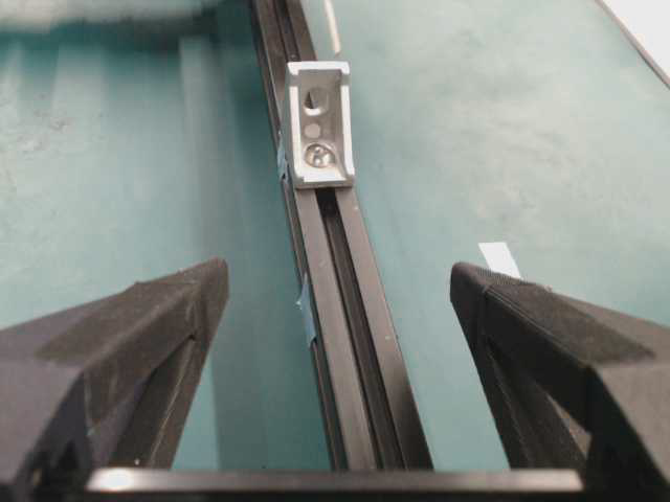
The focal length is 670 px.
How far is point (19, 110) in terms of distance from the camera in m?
0.27

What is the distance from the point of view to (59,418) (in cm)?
8.8

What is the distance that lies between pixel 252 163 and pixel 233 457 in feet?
0.40

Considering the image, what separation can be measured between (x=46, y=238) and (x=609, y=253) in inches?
8.07

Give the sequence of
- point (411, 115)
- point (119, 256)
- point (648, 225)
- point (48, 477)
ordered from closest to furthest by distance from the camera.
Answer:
point (48, 477) < point (119, 256) < point (648, 225) < point (411, 115)

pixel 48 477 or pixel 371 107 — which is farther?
pixel 371 107

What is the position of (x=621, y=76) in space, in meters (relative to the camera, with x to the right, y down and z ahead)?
(0.152, -0.087, 0.339)

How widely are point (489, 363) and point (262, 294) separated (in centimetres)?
9.8

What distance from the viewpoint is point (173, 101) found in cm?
28.5

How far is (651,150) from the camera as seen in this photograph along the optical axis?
0.982 feet

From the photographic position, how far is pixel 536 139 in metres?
0.30

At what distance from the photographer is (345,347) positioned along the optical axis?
0.550ft

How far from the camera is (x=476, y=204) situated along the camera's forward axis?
0.26 meters

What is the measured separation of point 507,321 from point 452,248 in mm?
118

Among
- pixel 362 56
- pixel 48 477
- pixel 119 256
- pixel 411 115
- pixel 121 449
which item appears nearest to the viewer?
pixel 48 477

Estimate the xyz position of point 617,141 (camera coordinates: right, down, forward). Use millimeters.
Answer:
(133, -48, 301)

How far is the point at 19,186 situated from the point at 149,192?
0.152ft

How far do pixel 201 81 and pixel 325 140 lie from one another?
10.7 cm

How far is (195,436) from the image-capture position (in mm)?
185

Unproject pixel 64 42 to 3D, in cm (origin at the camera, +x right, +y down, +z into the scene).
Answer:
(-11.9, -9.4, 30.5)

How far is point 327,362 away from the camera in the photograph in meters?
0.17

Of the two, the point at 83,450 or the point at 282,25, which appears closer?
the point at 83,450

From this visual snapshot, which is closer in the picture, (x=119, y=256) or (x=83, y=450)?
(x=83, y=450)
